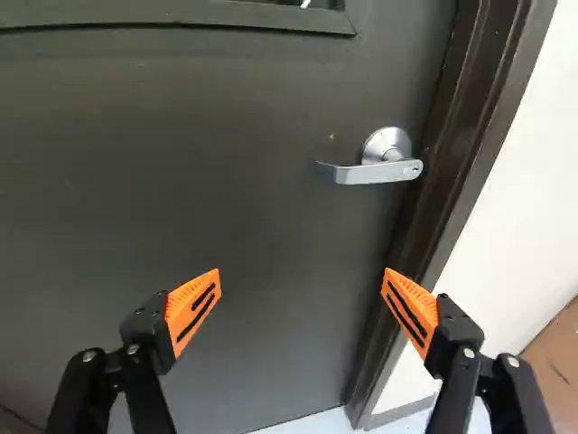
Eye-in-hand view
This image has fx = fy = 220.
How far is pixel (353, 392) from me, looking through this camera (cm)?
76.7 centimeters
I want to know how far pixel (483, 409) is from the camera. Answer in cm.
88.3 centimeters
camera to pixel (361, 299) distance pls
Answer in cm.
52.8 centimeters
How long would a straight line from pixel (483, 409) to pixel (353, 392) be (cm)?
63.3 centimeters
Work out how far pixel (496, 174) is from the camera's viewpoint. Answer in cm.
31.6 centimeters
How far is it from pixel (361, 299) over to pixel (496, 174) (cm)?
36.1 centimeters
